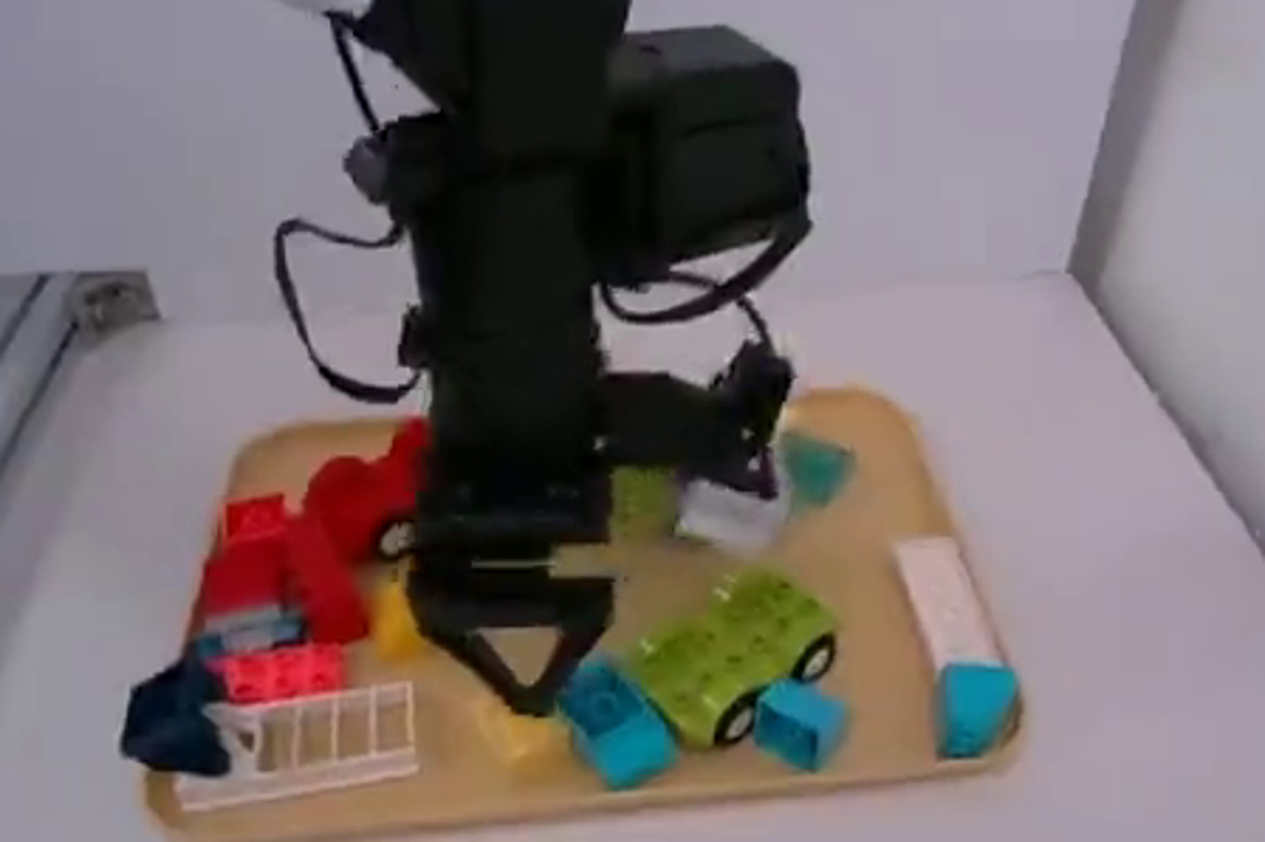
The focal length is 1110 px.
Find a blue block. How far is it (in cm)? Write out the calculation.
Location: (800, 730)
Opposite edges: (757, 703), (838, 744)
Size in pixels = √((838 - 757)² + (744 - 703)²) = 91 px
True size ≈ 3.8 cm
Distance from the camera = focal length × true size / size in pixels = 1110 × 3.8 / 91 = 46.4 cm
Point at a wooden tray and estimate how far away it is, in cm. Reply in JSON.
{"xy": [837, 546], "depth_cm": 57.8}
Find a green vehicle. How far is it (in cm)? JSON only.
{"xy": [704, 668], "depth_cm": 48.7}
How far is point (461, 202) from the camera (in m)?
0.313
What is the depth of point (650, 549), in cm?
57.3
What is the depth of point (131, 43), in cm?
61.0
